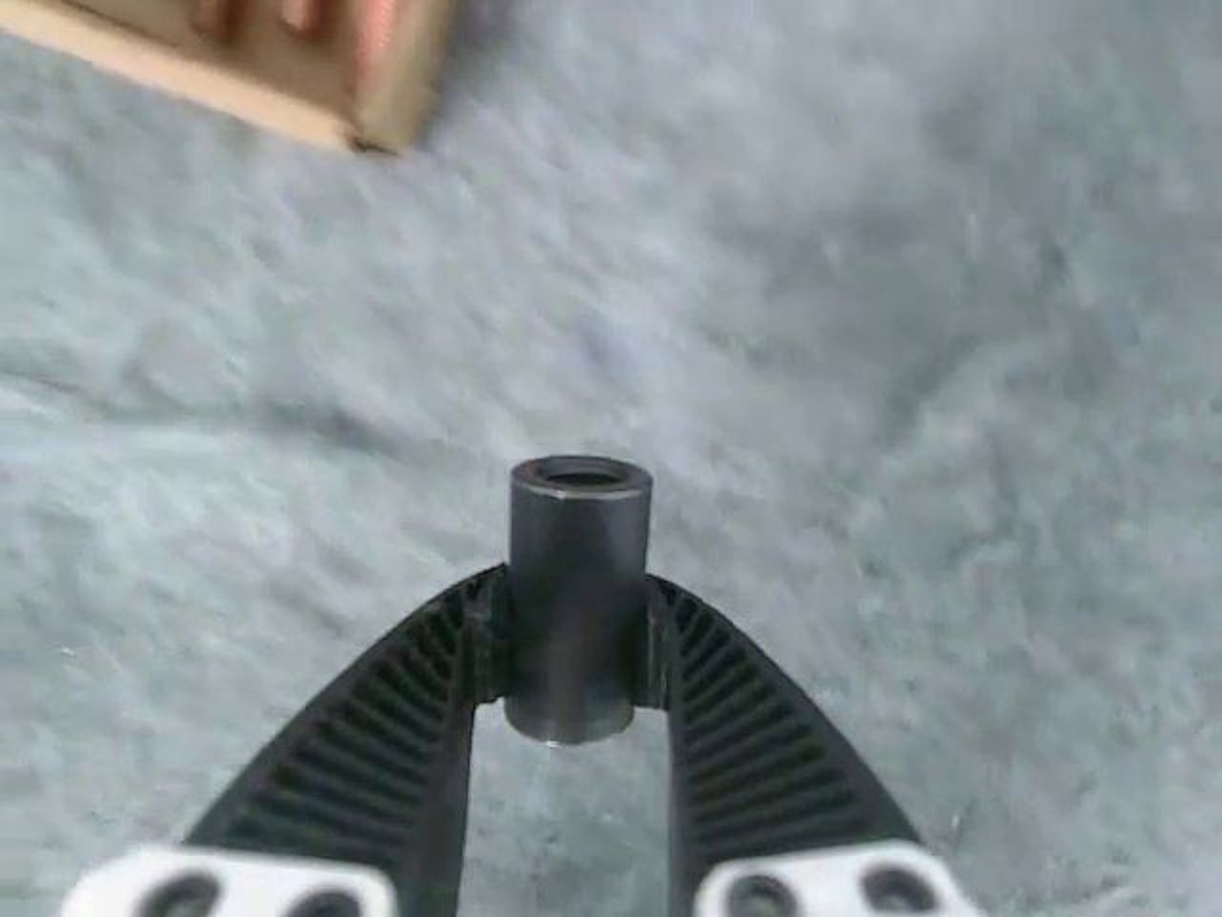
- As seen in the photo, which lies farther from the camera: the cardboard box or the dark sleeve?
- Looks like the cardboard box.
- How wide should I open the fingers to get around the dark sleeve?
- Roughly 17 mm.
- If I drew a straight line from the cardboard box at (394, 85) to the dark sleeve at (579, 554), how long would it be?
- About 107 mm.
